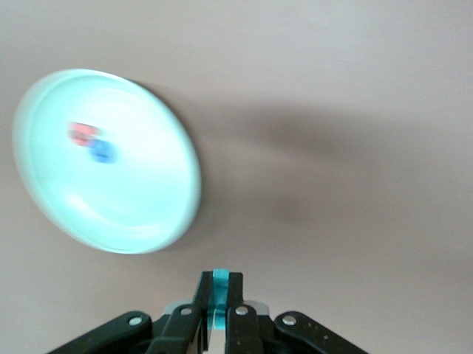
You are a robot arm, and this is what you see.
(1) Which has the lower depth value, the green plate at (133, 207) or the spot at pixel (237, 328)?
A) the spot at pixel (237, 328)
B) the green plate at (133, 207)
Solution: A
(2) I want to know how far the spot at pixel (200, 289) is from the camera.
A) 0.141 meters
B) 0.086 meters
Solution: A
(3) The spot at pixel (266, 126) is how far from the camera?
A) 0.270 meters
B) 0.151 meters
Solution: A
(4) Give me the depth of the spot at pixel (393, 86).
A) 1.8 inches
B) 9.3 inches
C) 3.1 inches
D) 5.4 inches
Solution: B
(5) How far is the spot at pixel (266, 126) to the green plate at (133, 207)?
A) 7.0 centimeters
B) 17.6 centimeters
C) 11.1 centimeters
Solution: B
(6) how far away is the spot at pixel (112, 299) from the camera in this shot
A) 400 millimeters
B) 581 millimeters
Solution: A
